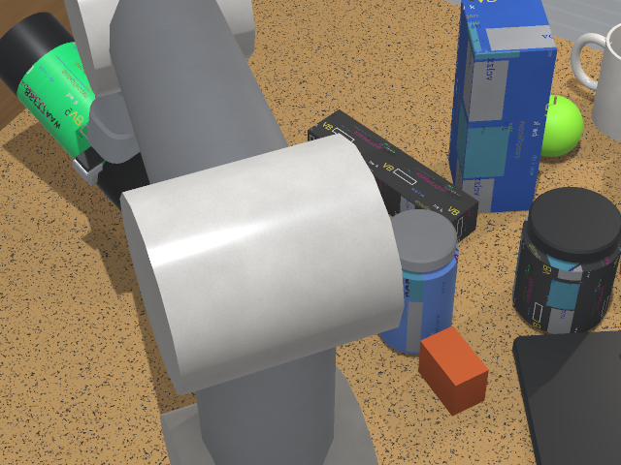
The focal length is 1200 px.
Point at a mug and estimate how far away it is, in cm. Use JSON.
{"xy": [607, 81], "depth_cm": 117.9}
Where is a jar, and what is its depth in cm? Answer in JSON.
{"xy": [567, 260], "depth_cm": 97.3}
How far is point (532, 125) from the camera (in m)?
1.07
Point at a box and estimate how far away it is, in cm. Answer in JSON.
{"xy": [501, 101], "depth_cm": 104.4}
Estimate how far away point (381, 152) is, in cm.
115.1
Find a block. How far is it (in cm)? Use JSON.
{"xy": [452, 370], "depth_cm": 96.8}
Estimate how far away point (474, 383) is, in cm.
97.1
